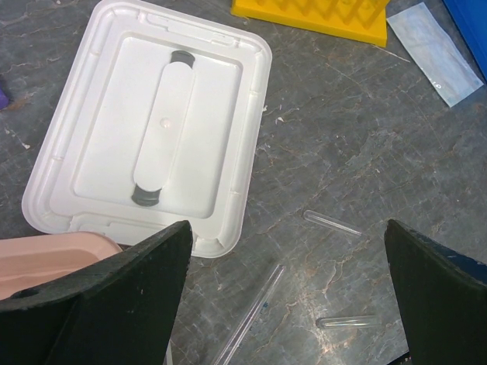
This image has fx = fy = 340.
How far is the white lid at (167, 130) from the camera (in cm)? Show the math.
Real span ≈ 21.9 cm
Edge pixels: (56, 110), (254, 146)
Apparent span = √((254 - 56)² + (146 - 110)²) = 201 px
Depth = focal length × real span / apparent span = 340 × 21.9 / 201 = 37.0 cm
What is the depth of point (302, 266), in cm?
40.0
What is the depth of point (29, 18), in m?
0.388
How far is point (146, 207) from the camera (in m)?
0.367
